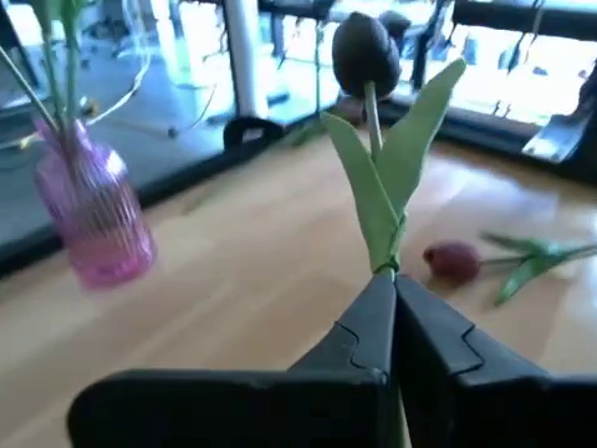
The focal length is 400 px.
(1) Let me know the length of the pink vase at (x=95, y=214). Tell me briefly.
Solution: I'd say 11.6 centimeters.
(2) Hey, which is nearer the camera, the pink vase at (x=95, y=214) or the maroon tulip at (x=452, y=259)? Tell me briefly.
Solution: The nearer one is the pink vase.
